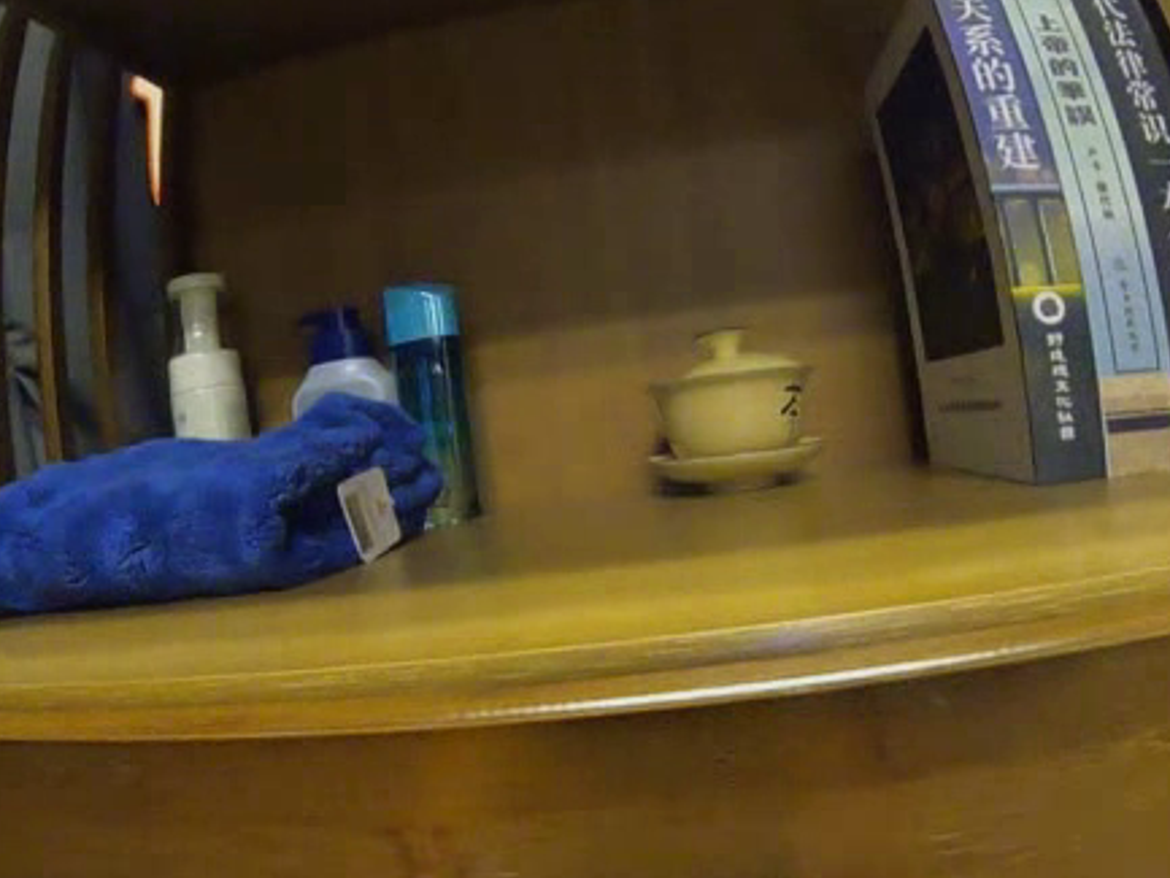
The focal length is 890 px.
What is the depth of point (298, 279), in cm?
51.0
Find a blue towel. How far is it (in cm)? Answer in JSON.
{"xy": [166, 520], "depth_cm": 27.1}
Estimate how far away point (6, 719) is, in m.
0.156
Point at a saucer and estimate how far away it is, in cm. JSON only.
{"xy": [720, 471], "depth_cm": 42.5}
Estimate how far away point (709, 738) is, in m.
0.140
